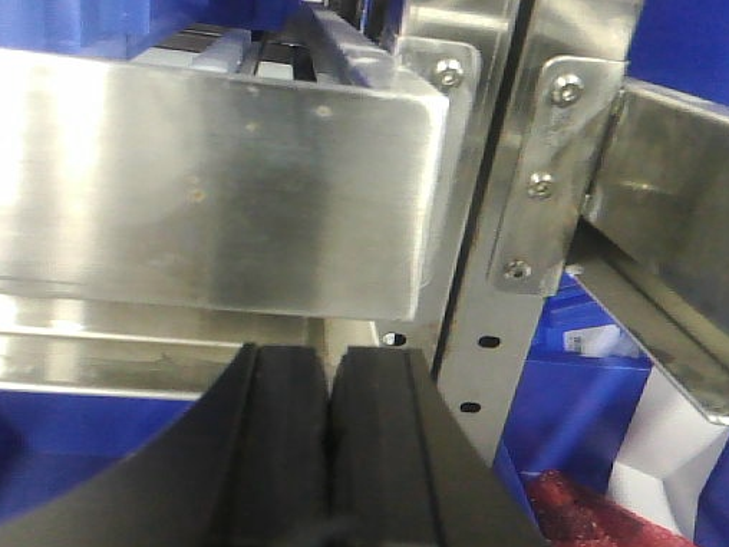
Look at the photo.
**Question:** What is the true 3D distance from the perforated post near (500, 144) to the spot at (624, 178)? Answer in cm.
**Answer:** 5.9 centimeters

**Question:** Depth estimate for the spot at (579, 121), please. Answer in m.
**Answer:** 0.338 meters

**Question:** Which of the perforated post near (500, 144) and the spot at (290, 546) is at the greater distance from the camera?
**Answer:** the perforated post near (500, 144)

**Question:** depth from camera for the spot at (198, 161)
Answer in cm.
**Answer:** 19.1 centimeters

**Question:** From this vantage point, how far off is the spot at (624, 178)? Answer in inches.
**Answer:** 13.3 inches

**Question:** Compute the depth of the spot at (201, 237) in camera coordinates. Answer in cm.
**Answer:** 20.2 centimeters

